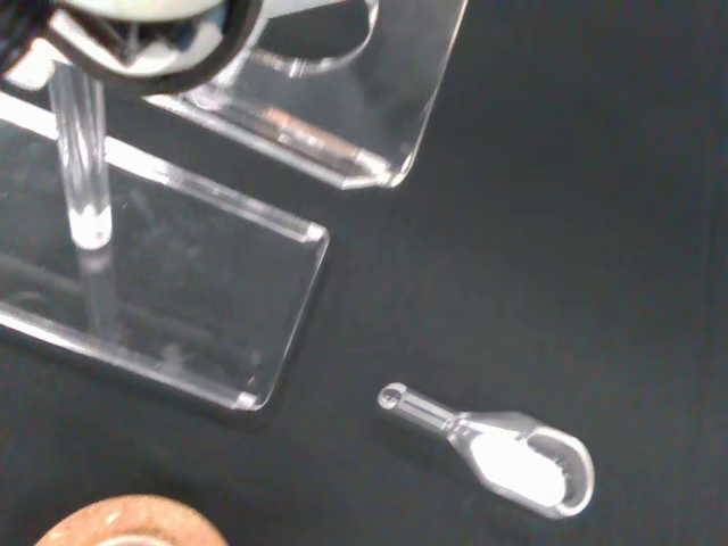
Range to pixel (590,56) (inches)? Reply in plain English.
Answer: The picture puts pixel (590,56) at a depth of 18.2 in.
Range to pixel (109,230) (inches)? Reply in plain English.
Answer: The picture puts pixel (109,230) at a depth of 12.2 in.
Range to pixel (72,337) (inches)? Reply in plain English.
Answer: The picture puts pixel (72,337) at a depth of 11.6 in.
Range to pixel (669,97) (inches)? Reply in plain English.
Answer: The picture puts pixel (669,97) at a depth of 18.4 in.
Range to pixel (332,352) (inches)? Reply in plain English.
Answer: The picture puts pixel (332,352) at a depth of 12.9 in.
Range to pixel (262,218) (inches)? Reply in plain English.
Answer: The picture puts pixel (262,218) at a depth of 13.5 in.
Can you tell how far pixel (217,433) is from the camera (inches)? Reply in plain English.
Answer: The distance from the camera to pixel (217,433) is 11.7 in.
